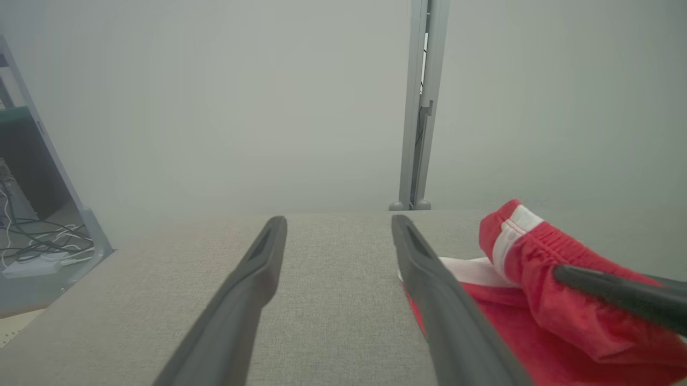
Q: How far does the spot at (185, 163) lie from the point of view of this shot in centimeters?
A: 70.6 cm
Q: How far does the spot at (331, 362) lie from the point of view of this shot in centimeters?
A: 20.7 cm
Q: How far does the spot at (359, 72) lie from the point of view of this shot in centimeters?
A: 59.3 cm
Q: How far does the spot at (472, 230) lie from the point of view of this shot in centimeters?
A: 37.4 cm
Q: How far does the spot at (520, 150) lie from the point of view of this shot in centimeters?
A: 65.9 cm
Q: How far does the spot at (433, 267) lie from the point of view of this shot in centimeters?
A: 7.9 cm
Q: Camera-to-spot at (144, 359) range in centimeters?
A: 21.6 cm
